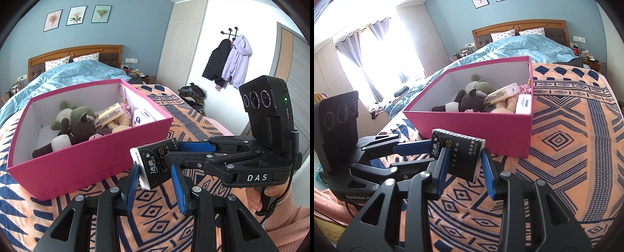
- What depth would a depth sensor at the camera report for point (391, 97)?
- Approximately 2105 millimetres
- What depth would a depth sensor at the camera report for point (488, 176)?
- Approximately 79 millimetres
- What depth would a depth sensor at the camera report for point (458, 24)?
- Approximately 1895 millimetres
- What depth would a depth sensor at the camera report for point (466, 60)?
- Approximately 1338 millimetres
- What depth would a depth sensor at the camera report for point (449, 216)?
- Approximately 154 millimetres
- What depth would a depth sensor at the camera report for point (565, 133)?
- Approximately 174 millimetres
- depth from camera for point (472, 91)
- Approximately 272 millimetres
